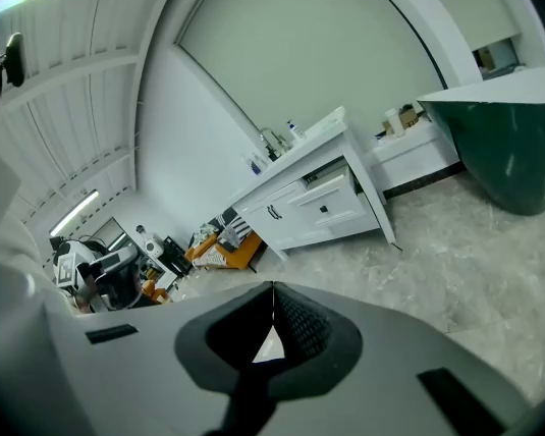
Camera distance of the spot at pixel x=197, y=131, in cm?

142.5 centimetres or so.

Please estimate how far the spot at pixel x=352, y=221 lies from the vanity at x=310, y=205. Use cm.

That's roughly 35.8 centimetres.

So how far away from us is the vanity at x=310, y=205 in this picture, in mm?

675 millimetres, roughly.

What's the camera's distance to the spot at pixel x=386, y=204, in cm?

Looks like 105.6 centimetres.

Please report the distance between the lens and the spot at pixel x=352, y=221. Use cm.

The spot at pixel x=352, y=221 sits about 84.3 centimetres away.

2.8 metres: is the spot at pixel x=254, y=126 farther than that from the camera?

No

